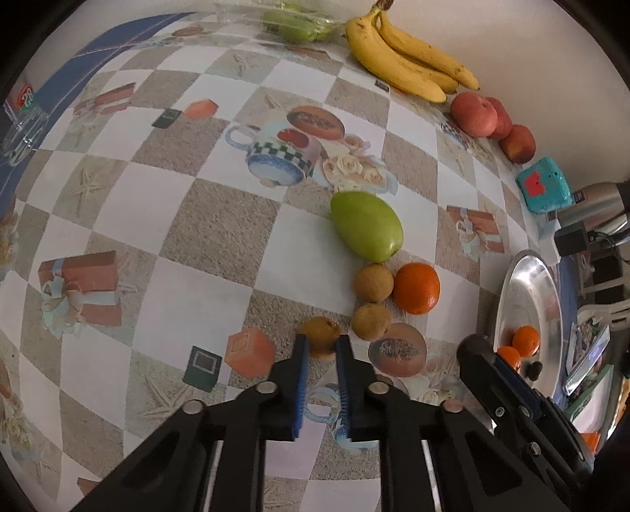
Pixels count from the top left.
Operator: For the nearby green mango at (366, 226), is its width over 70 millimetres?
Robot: nope
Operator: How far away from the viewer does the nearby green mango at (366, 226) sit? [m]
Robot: 0.14 metres
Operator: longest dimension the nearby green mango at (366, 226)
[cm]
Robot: 5 centimetres
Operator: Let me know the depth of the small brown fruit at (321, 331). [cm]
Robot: 13 centimetres
